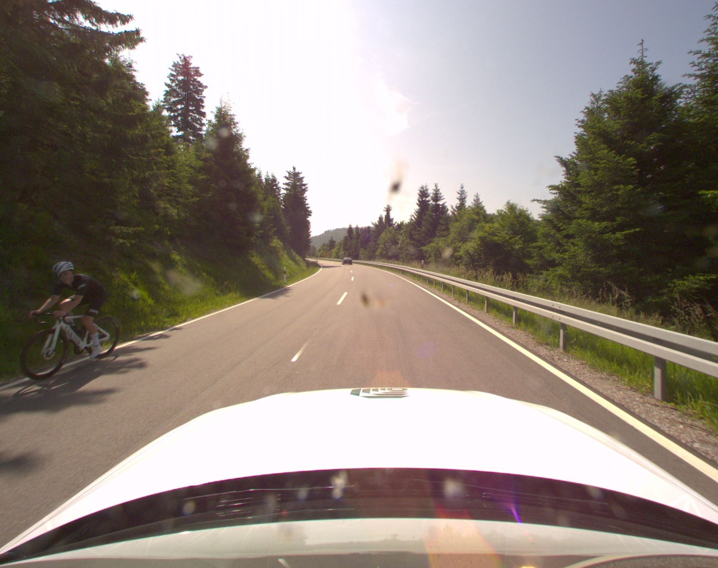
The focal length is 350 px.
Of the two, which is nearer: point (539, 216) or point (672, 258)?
point (672, 258)

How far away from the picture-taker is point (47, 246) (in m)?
10.0

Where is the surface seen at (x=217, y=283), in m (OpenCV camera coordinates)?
(-6.80, -0.09, 17.24)

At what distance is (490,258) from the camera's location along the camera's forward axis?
29.1 meters

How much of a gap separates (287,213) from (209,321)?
180 ft

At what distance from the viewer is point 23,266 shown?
922cm

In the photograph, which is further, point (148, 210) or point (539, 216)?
point (148, 210)

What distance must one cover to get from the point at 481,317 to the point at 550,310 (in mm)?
2784

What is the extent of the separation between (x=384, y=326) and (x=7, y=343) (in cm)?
737

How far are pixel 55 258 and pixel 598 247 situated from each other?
53.6ft

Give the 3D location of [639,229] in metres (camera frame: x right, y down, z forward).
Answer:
(8.32, -1.59, 9.97)

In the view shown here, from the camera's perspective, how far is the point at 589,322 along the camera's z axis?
4940 mm

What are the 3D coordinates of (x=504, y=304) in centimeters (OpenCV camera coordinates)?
(374, 51, 891)

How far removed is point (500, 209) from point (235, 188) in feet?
69.4

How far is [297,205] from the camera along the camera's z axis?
62.5m

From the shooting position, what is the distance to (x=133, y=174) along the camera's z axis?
13.1 m

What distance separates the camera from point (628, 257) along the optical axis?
11163mm

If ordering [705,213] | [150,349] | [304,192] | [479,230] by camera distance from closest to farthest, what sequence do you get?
[150,349], [705,213], [479,230], [304,192]

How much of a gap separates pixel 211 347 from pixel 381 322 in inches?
142

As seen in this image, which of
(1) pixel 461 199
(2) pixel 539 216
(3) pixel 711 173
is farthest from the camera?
(1) pixel 461 199

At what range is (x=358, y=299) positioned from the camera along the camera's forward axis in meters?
12.8

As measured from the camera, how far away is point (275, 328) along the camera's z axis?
315 inches

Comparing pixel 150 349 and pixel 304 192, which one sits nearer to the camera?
pixel 150 349
